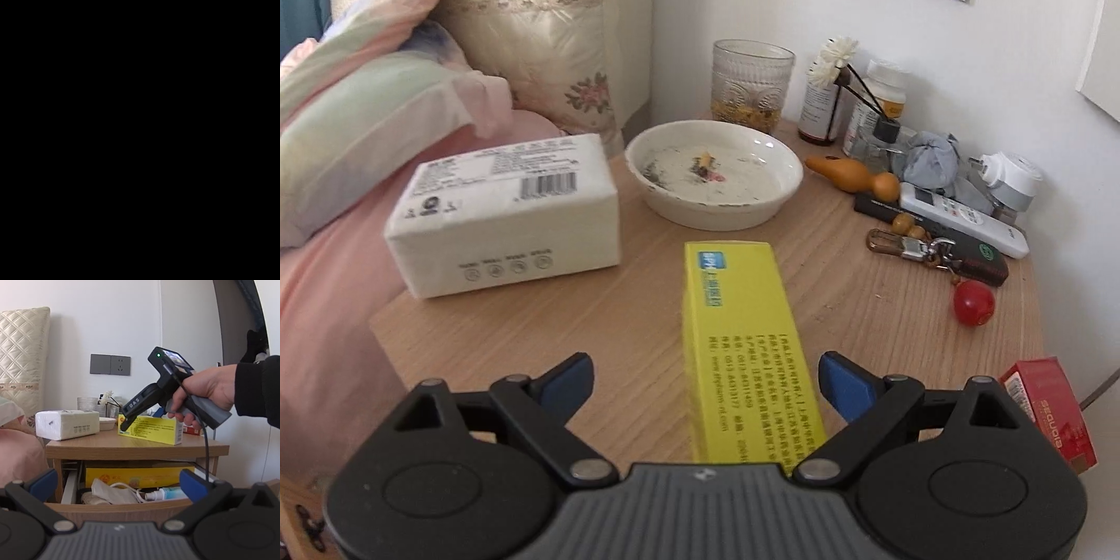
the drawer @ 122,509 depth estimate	18.2 cm
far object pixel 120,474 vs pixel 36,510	Pixel 120,474
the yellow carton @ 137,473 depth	40.6 cm
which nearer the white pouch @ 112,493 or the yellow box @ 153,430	The white pouch
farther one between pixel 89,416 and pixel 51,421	Pixel 89,416
